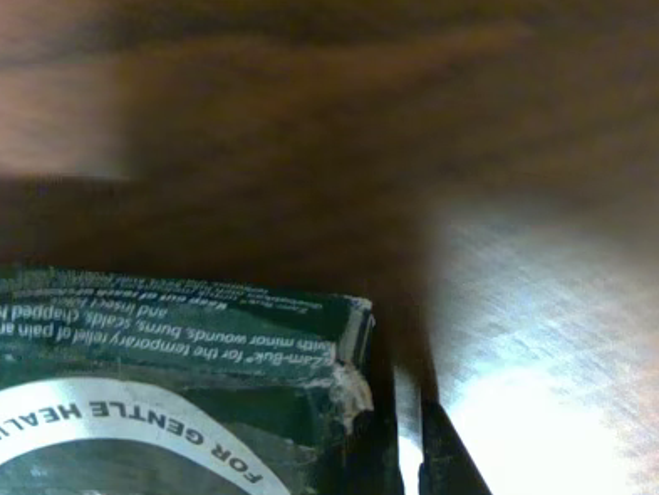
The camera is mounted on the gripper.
Does the point at (312,143) sit beyond the 0.04 m mark from the camera?
(1) No (2) Yes
Answer: (2)
distance camera the point at (408,452)
(1) 0.04 m (2) 0.07 m
Answer: (2)
how far away is the point at (522,39) from the camera in this shot
(1) 0.07 m (2) 0.11 m
Answer: (1)
